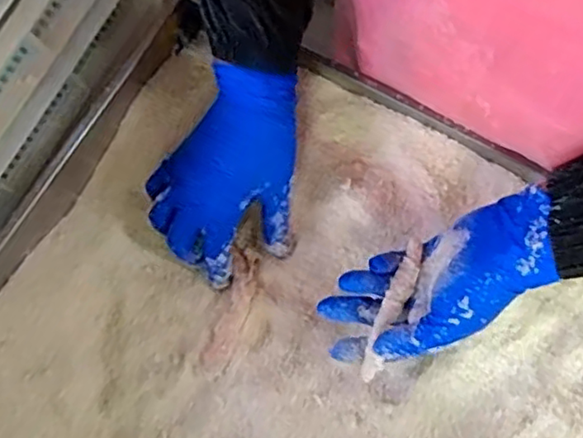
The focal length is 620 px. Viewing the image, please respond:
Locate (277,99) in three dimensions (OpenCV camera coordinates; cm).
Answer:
(-0.8, -8.7, 45.8)

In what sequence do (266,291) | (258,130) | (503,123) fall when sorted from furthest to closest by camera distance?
(266,291) → (258,130) → (503,123)

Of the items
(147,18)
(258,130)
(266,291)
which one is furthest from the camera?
(147,18)

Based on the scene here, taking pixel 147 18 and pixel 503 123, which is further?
pixel 147 18

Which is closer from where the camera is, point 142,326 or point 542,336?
point 542,336

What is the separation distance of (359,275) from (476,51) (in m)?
0.180

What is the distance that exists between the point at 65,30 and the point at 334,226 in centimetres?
24.5

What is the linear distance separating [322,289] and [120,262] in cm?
16.5

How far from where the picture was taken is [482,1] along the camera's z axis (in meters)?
0.254

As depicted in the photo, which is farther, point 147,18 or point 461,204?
point 147,18

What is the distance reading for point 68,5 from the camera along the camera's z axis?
1.582 ft

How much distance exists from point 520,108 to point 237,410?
0.309m

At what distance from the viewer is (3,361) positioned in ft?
1.667

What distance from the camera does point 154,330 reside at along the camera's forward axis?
51.8 centimetres

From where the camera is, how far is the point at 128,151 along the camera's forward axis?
54.4 cm

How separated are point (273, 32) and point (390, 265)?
18.2cm

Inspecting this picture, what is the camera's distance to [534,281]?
14.80 inches

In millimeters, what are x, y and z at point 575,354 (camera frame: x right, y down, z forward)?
(225, 108, 461)

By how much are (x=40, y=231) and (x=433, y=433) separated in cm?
35.0

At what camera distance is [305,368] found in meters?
0.488

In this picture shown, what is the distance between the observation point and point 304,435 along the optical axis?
47.1cm

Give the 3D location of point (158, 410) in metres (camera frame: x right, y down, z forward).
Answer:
(-0.101, 0.150, 0.508)

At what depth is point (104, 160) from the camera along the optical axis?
546 mm
